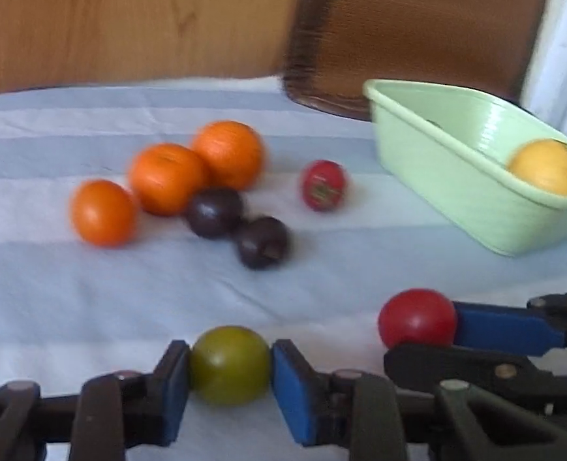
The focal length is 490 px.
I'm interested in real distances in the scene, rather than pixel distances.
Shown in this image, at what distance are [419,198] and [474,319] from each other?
153mm

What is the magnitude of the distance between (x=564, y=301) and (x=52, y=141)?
0.298 meters

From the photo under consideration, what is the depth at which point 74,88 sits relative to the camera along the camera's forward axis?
0.390m

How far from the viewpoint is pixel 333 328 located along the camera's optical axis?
20.1 cm

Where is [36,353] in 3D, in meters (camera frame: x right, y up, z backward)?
(-0.088, -0.044, -0.155)

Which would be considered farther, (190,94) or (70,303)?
(190,94)

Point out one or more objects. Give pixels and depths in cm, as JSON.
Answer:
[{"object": "green fruit", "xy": [229, 365], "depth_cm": 14.3}]

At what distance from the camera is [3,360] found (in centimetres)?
14.8

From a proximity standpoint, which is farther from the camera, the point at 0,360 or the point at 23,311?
the point at 23,311

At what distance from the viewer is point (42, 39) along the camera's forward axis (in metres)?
0.358

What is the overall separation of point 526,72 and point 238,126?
0.545 meters

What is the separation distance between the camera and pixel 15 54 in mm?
352

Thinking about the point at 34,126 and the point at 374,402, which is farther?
the point at 34,126

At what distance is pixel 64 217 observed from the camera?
0.222 metres

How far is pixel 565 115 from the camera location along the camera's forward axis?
2.141ft

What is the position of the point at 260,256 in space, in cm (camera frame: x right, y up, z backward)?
(-1.0, -1.1, -21.1)

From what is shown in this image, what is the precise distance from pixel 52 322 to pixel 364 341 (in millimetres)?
126

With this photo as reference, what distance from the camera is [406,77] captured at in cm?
52.6
